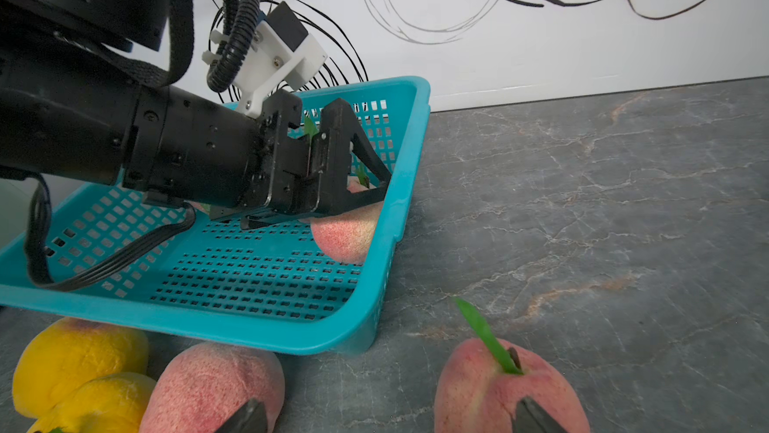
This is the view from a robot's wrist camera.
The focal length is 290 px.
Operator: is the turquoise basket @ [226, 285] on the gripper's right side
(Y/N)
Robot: N.
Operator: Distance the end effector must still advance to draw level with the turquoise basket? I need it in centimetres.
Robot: 18.0
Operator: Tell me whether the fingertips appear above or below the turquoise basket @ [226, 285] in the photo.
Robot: Below.
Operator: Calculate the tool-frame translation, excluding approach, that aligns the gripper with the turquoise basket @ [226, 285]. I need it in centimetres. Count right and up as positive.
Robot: (-17.4, -11.1)
